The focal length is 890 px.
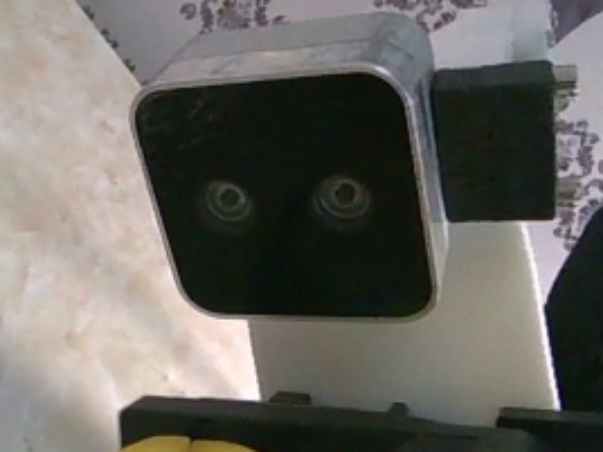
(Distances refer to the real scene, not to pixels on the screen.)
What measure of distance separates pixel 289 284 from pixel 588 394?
0.102 m

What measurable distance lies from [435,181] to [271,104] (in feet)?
0.089

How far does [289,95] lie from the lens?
121 mm

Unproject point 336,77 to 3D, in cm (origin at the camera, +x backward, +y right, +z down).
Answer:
(-11.9, 0.4, -2.0)

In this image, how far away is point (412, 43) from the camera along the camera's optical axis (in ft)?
0.418

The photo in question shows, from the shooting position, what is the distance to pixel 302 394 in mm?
162

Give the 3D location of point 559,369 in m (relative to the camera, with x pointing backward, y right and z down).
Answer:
(-0.214, 0.058, 0.033)

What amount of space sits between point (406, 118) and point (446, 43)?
2.3 cm

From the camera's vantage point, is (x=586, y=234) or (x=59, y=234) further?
(x=59, y=234)

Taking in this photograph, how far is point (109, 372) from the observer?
0.495 m

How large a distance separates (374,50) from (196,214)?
3.5 centimetres

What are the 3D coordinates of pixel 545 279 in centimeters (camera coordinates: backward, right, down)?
(-72.9, 18.9, 4.1)

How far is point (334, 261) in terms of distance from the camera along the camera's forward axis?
0.435 feet

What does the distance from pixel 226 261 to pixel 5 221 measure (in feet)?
1.280

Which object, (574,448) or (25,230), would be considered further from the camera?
(25,230)

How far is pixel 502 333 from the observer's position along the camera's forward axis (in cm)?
15.1

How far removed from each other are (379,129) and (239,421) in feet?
0.189

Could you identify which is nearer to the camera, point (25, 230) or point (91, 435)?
point (91, 435)

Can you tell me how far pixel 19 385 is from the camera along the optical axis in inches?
17.23

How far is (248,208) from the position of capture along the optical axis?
130 millimetres

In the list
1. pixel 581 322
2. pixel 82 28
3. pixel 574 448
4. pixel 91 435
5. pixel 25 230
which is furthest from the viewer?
pixel 82 28

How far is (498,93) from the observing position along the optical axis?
0.124 m

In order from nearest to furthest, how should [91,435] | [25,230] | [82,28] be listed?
[91,435] < [25,230] < [82,28]
